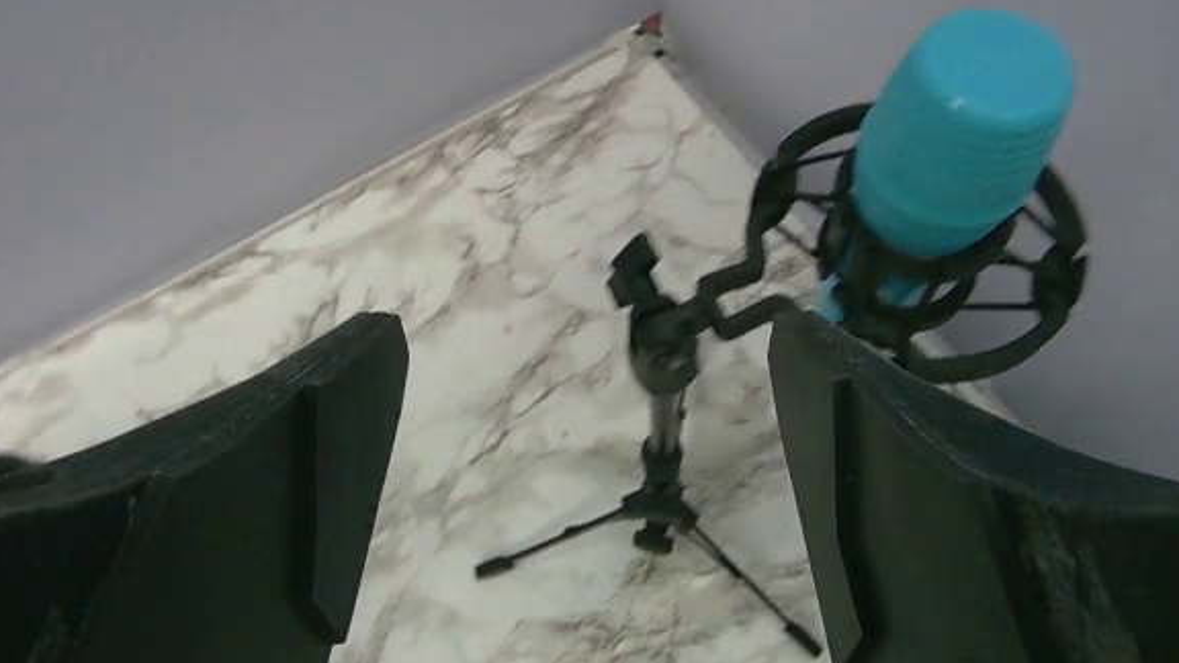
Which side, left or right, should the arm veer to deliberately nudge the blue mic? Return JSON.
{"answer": "right"}

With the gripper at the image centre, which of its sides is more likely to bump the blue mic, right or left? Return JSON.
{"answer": "right"}

